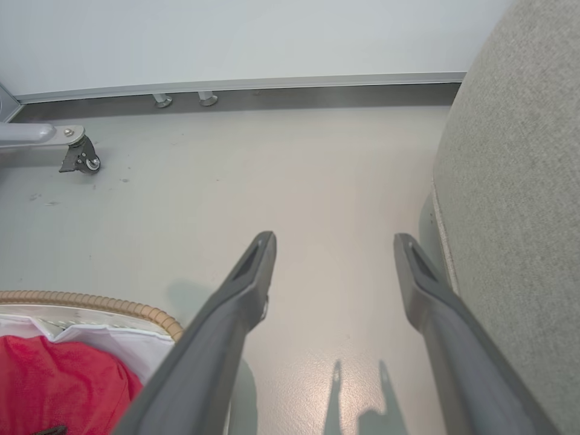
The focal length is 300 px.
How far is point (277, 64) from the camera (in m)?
0.51
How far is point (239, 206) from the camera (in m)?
0.47
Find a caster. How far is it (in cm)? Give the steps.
Location: (80, 161)
Endpoints: (79, 171), (82, 137)
Size in pixels = √((82 − 79)² + (171 − 137)²) = 34 px
Actual size ≈ 5.8 cm
Distance from the camera = focal length × actual size ÷ size in pixels = 300 × 5.8 ÷ 34 = 51.2 cm
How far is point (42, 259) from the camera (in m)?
0.45
